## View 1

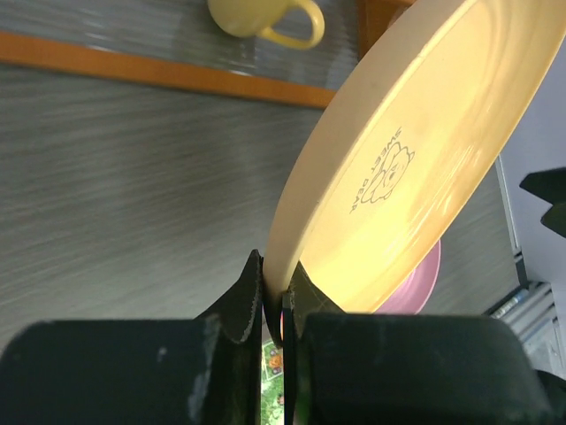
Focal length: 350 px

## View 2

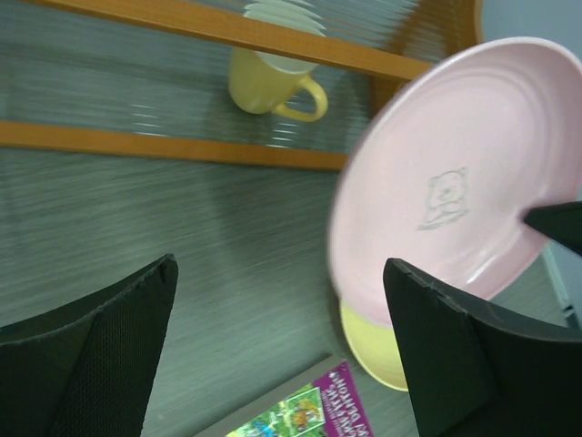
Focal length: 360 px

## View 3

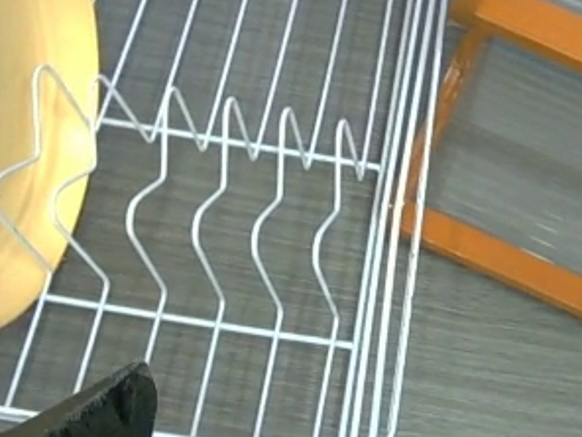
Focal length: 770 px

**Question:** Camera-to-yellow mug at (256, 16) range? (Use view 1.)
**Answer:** 302 mm

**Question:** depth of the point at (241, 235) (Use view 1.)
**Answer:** 359 mm

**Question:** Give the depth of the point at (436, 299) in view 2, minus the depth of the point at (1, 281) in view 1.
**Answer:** -161 mm

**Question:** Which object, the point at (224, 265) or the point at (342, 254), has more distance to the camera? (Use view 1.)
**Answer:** The point at (224, 265)

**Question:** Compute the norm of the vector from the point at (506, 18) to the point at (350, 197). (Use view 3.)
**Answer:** 161 mm

